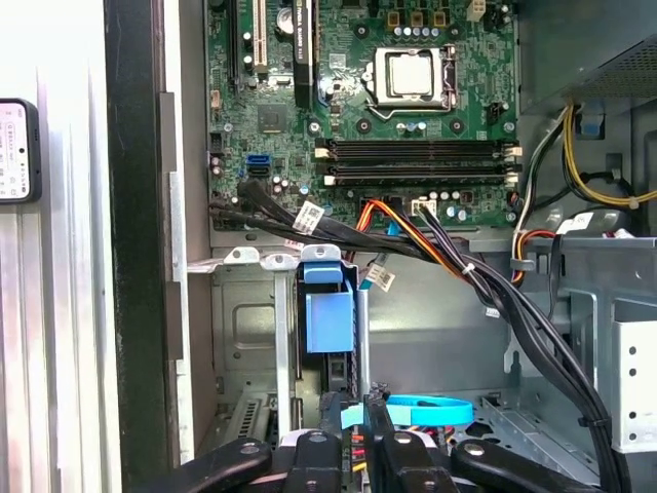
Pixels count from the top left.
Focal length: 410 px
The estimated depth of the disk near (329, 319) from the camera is 18.0 centimetres.
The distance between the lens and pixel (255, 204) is 27.9 centimetres.
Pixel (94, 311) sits 32.7 centimetres from the camera.
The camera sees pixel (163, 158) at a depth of 16.1 centimetres.
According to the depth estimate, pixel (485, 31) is 32.5 centimetres from the camera.
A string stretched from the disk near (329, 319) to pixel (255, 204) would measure 12.7 centimetres.
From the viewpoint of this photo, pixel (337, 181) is 30.5 centimetres away.
